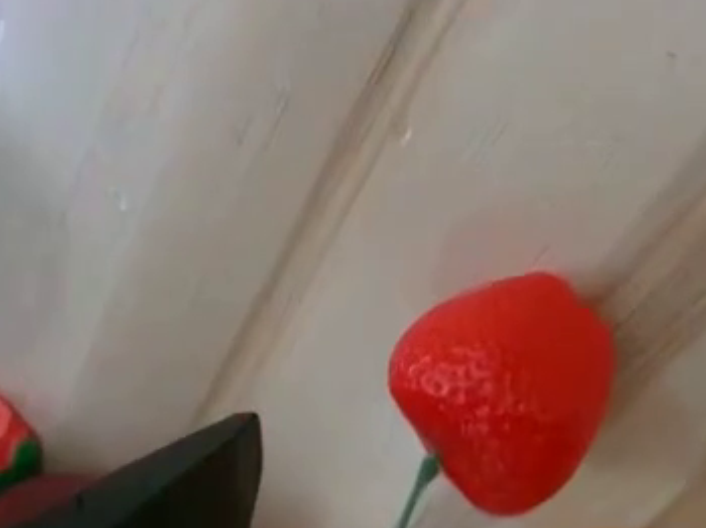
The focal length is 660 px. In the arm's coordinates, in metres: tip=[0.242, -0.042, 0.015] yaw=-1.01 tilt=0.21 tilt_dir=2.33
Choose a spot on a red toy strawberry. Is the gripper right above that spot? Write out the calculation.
Red toy strawberry: pixel (503, 389)
Going straight down, the gripper lands at: (493, 436)
Gap right in the picture: about 0.001 m
Gap up in the picture: about 0.009 m
Picture right, in the arm's axes = (cos(yaw), sin(yaw)) = (cos(-1.01), sin(-1.01)) = (0.532, -0.847)
Picture up, in the arm's axes = (-sin(yaw), cos(yaw)) = (0.847, 0.532)
Move = gap right * picture right + gap up * picture up = 0.001 * (0.532, -0.847) + 0.009 * (0.847, 0.532) = (0.008, 0.004) m
Target = tip + move = (0.242, -0.042) + (0.008, 0.004) = (0.250, -0.038) m
Length of the move = sqrt(0.008^2 + 0.004^2) = 0.009 m
Lined up (within 0.02 m)? 0.009 < 0.02, so yes
